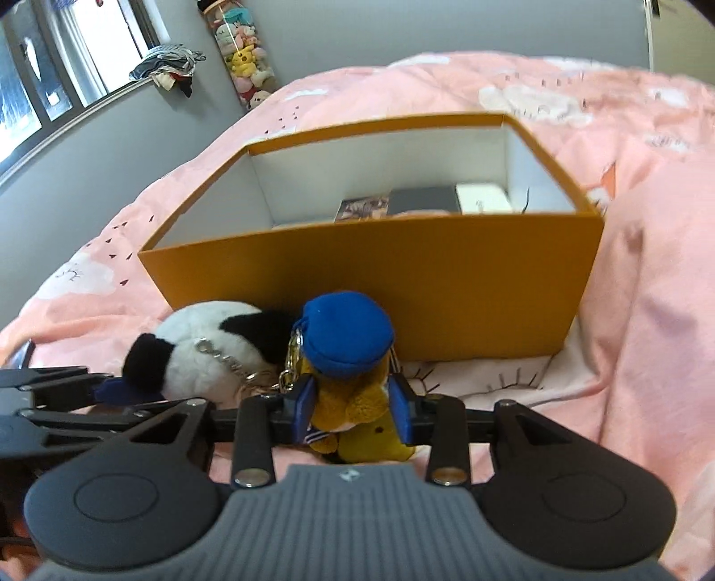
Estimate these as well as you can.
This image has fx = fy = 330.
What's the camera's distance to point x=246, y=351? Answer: It's 17.5 cm away.
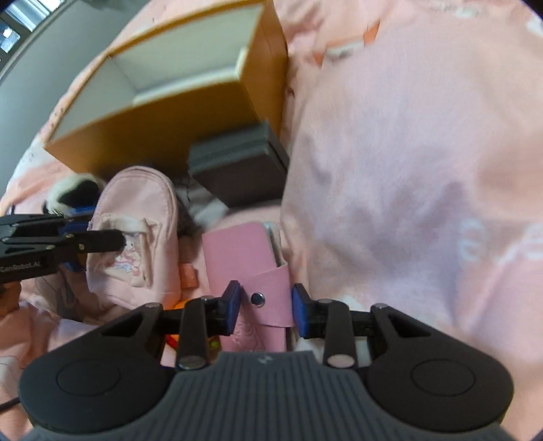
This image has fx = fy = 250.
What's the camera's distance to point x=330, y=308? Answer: It's 9.0 cm away.
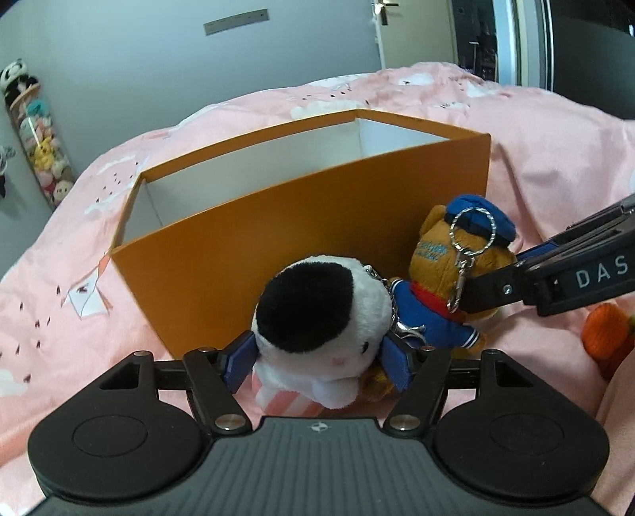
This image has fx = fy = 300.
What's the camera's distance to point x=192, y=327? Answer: It's 16.0 cm away.
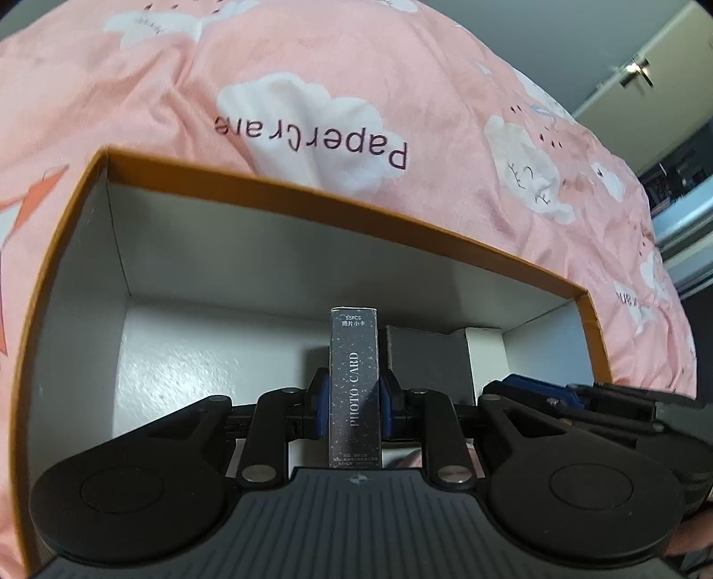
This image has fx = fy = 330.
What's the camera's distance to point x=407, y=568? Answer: It's 3.8 cm away.
